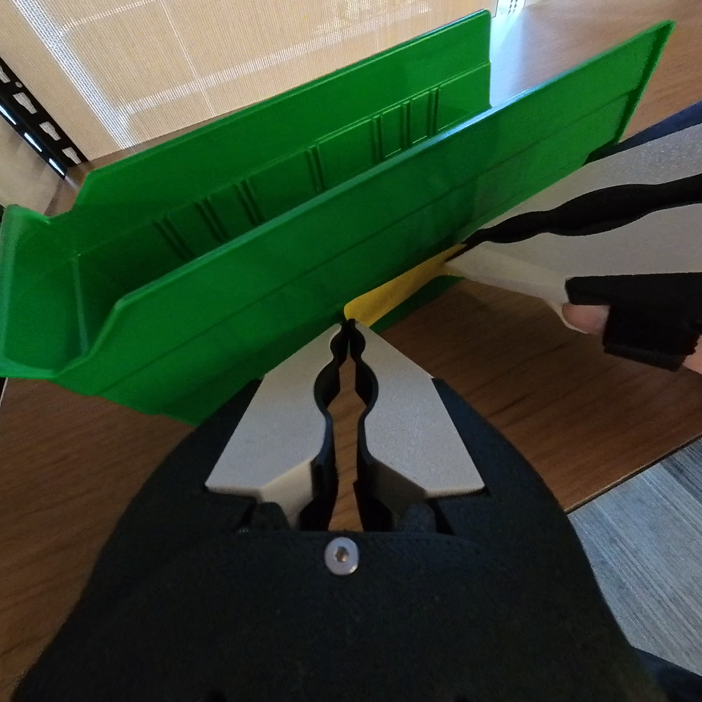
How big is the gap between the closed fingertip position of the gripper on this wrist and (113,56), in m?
0.505

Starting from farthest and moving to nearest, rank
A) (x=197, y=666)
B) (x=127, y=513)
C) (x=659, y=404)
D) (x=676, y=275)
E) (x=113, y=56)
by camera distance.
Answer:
(x=113, y=56), (x=659, y=404), (x=676, y=275), (x=127, y=513), (x=197, y=666)

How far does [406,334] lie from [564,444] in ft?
0.315

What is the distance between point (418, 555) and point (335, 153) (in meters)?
0.210

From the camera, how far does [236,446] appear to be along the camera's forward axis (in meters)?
0.074

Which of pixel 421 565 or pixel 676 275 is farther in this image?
pixel 676 275

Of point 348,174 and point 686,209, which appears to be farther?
point 348,174

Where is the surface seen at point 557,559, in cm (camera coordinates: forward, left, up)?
(5.3, -3.7, -3.8)

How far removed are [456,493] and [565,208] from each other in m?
0.123

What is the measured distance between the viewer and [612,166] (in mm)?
114

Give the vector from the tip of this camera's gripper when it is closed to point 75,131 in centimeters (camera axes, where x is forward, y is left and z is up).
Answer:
(24.6, 37.3, 28.3)

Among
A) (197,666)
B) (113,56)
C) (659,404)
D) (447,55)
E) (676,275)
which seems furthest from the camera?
(113,56)

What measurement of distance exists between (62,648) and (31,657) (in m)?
0.149

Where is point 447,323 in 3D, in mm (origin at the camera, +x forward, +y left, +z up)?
(184, -60, 17)

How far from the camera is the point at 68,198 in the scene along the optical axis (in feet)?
1.235

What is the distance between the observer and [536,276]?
4.64 inches

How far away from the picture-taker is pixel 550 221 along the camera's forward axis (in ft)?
0.411

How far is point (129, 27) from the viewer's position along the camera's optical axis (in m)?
0.354

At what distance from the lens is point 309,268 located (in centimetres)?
11.2

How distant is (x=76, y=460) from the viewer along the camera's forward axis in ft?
0.562

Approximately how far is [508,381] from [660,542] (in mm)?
1420

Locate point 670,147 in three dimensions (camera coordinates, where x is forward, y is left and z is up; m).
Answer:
(0.103, -0.112, 0.071)

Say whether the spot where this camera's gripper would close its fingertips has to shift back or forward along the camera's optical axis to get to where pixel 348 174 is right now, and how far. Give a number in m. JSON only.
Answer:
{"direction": "forward", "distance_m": 0.045}

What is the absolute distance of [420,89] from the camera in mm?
189

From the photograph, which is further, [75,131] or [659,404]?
[75,131]

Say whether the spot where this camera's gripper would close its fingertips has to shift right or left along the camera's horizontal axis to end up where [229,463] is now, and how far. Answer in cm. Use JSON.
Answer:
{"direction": "left", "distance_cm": 2.8}
